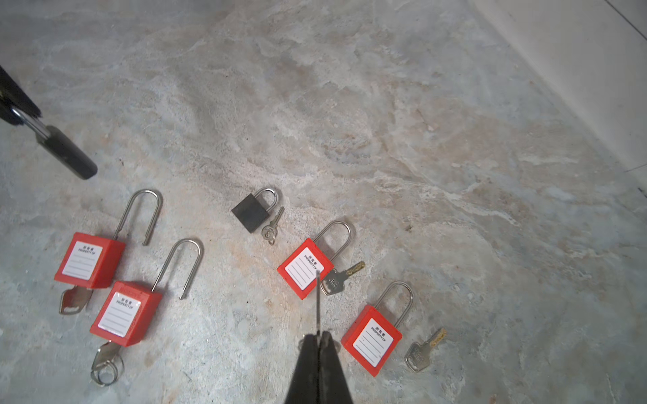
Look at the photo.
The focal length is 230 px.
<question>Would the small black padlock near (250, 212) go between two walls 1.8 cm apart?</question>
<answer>no</answer>
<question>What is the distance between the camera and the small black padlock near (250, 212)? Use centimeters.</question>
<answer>roughly 24.8 cm</answer>
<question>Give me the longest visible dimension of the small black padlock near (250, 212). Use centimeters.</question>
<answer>roughly 5.2 cm</answer>
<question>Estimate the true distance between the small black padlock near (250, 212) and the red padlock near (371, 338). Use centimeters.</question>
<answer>roughly 17.0 cm</answer>
